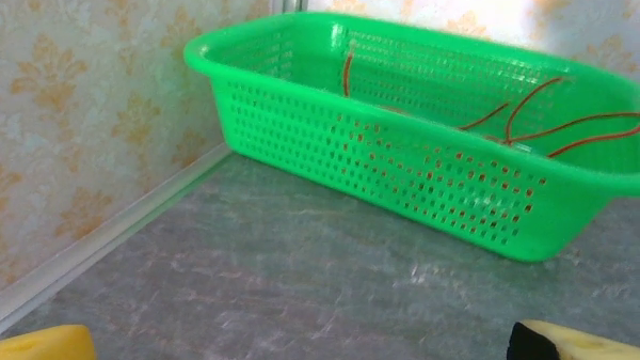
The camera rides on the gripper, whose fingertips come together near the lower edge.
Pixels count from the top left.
jaw tip to the metal rail at (97,247) distance - 24.3 cm.
